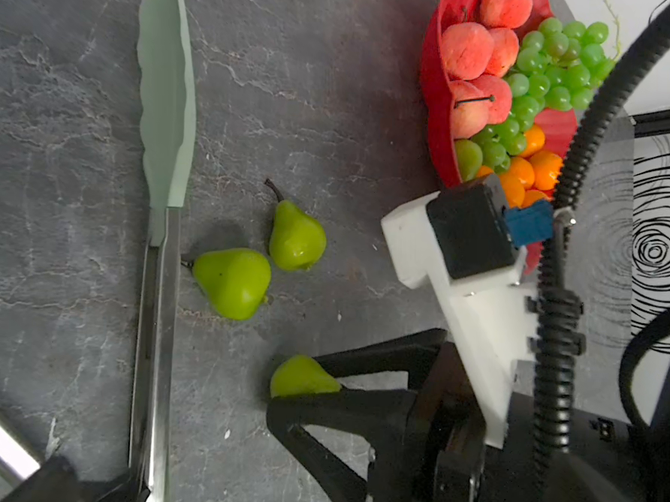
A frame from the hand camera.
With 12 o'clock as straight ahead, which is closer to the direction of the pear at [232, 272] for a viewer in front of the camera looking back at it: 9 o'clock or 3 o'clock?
3 o'clock

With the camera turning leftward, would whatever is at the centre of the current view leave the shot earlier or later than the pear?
Earlier

